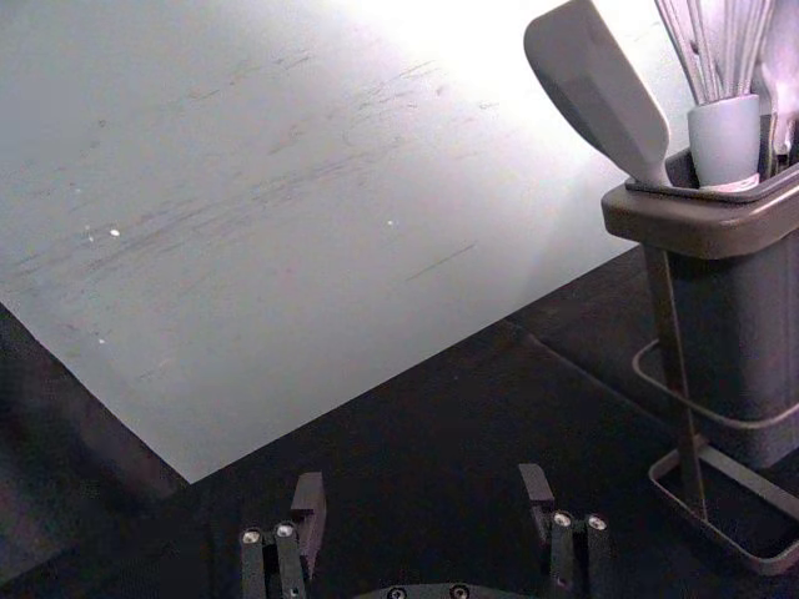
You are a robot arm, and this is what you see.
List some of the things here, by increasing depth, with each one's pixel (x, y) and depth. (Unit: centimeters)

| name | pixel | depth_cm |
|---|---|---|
| gray spatula | [578, 63] | 20.5 |
| dark gray utensil holder | [733, 258] | 21.4 |
| whisk | [718, 58] | 24.4 |

